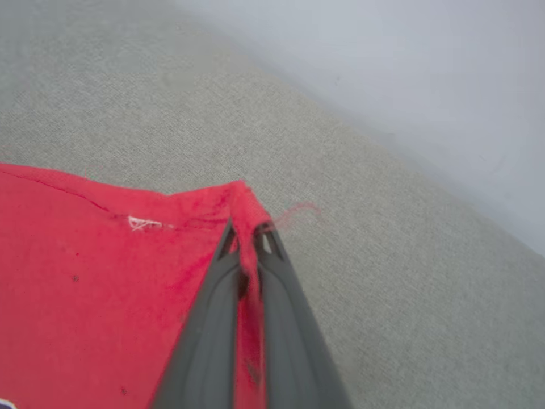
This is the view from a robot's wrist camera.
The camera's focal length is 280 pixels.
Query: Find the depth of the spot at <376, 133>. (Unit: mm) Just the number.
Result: 493
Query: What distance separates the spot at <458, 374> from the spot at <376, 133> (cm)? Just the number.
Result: 36.8
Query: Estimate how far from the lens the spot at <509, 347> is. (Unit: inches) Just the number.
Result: 10.4
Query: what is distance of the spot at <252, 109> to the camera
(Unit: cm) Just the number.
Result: 31.2
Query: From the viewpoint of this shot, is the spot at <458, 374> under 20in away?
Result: Yep
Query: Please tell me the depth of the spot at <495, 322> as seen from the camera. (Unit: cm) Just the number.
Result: 27.2
